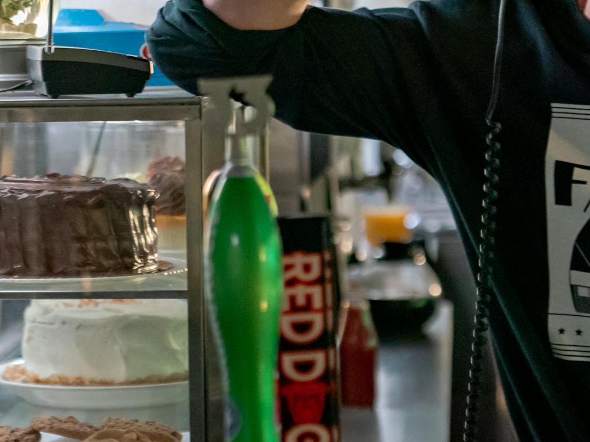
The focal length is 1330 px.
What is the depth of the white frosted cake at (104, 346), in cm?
183.4
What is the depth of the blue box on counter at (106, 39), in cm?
208.8
